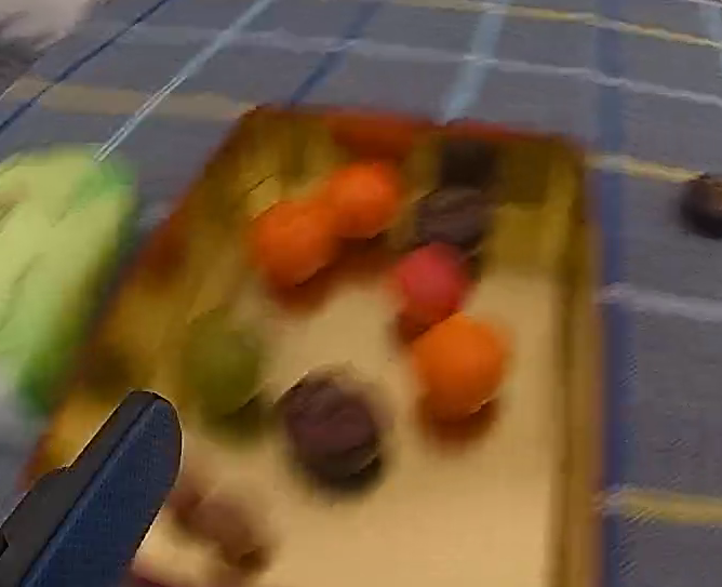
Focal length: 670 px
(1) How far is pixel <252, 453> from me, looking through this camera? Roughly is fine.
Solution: 10 in.
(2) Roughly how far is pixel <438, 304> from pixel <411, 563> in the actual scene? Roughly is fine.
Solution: 4 in.
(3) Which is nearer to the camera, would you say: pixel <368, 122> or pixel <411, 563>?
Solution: Pixel <411, 563>.
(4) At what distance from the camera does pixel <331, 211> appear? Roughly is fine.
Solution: 12 in.
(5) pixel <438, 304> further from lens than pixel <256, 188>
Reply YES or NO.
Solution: NO.
